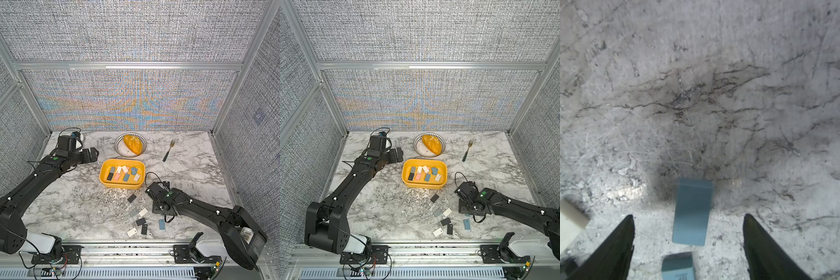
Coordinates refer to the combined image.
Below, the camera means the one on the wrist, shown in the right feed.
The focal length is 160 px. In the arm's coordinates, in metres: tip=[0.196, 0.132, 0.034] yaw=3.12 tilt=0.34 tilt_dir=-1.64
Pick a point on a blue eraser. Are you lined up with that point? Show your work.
Blue eraser: at (692, 211)
Where the gripper would land: (690, 210)
Error right in the picture ~ 0.002 m
Error up in the picture ~ 0.000 m
Picture right, in the arm's axes = (cos(yaw), sin(yaw)) = (cos(3.12), sin(3.12)) = (-1.000, 0.022)
Picture up, in the arm's axes = (-sin(yaw), cos(yaw)) = (-0.022, -1.000)
Move = error right * picture right + error up * picture up = 0.002 * (-1.000, 0.022) + 0.000 * (-0.022, -1.000) = (-0.002, 0.000) m
Goal = tip + move = (0.196, 0.132) + (-0.002, 0.000) = (0.194, 0.132) m
Length of the move = sqrt((-0.002)**2 + 0.000**2) = 0.002 m
Lined up (within 0.02 m)? 0.002 < 0.02, so yes
